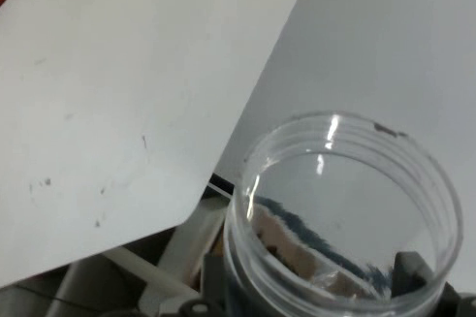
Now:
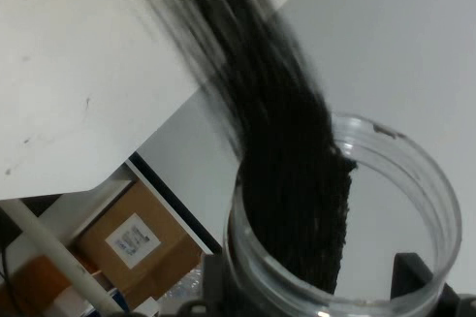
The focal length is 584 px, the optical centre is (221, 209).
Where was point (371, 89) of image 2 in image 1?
[431, 37]
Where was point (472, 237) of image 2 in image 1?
out of view
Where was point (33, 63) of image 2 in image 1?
[77, 118]
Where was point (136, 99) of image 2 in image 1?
[190, 124]
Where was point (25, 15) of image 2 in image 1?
[52, 78]
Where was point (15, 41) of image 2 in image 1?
[53, 103]
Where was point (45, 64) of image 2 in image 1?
[88, 116]
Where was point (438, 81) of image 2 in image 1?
out of view
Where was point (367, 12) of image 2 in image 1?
out of view
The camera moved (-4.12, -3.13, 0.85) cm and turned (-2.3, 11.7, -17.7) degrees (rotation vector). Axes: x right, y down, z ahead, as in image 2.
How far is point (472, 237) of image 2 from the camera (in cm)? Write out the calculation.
Match in image 1: out of view, so can't triangulate
Estimated depth ≈ 109.9 cm
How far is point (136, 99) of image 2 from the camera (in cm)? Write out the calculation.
Match in image 1: (190, 124)
Lens distortion: small
With the camera's turn undone = (190, 124) rotated by (2.3, -11.7, 17.7) degrees = (101, 73)
Shift in x = 101 - 136 = -35 px
Pixels from centre = 101 - 221 = -120 px
Depth = (focal length * move right - pixels from centre * move ahead) / shift = (584 * (-4.12) - (-120) * 0.85) / (-35) = (-2406.08 - (-102)) / (-35) = -2304.08 / (-35) = 65.8 cm
